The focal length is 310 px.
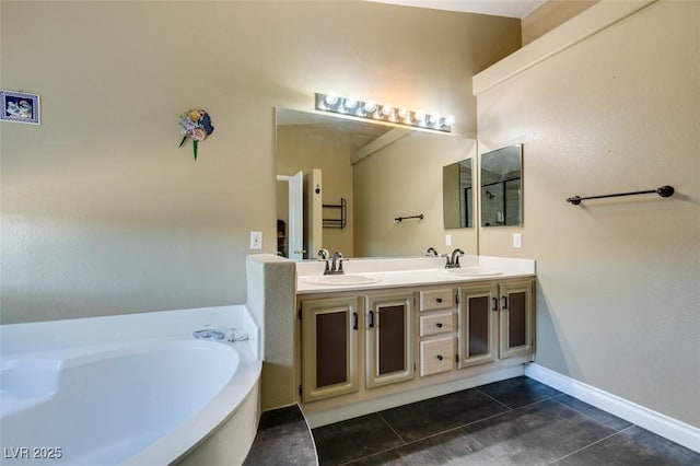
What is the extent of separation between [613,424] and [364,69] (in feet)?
8.99

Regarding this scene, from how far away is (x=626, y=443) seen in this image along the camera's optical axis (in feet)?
5.24

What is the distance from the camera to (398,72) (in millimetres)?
2457

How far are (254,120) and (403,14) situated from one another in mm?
1519

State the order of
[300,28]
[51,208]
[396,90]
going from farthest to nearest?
[396,90] > [300,28] > [51,208]

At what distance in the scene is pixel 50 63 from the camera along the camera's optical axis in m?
1.53

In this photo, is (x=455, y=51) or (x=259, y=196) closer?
(x=259, y=196)

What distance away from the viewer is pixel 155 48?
67.6 inches

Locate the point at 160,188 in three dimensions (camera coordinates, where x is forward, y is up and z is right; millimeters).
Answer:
(1739, 248, -1062)

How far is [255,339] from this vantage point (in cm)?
141

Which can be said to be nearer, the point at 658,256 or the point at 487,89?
the point at 658,256

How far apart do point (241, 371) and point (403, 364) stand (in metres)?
1.01

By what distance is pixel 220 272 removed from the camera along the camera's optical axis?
1.87 m

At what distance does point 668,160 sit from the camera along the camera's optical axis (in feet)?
5.33

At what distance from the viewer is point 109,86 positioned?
1630 millimetres

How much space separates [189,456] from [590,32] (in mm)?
2898

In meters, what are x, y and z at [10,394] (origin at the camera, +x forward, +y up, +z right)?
(1.31, -0.68, -1.43)

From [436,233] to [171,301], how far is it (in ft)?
6.70

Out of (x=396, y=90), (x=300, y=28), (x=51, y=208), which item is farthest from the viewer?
(x=396, y=90)

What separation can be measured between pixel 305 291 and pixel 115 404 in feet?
3.19

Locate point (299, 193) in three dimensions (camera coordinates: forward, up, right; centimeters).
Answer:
(217, 28, -36)

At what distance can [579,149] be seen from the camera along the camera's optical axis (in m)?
2.02
